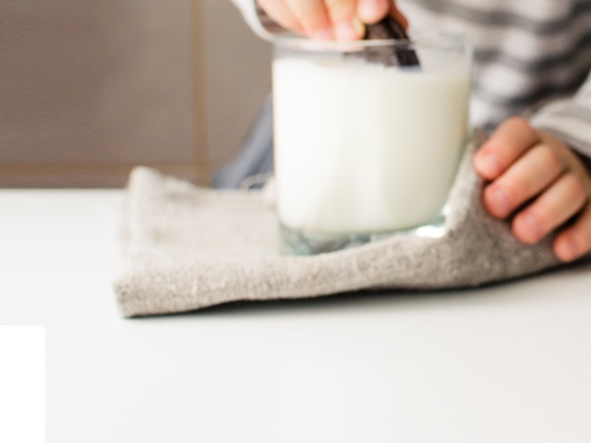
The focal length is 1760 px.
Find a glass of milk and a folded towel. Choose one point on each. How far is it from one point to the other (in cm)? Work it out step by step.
Glass of milk: at (365, 137), depth ≈ 64.7 cm
Folded towel: at (250, 256), depth ≈ 66.5 cm
Difference in the image plane ≈ 6.3 cm
Depth difference = 66.5 - 64.7 = 1.8 cm
Total distance = √(difference in the image plane² + depth difference²) = √(6.3² + 1.8²) = 6.6 cm
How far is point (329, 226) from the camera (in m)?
0.652
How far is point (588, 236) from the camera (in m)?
0.681
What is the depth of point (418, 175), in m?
0.653
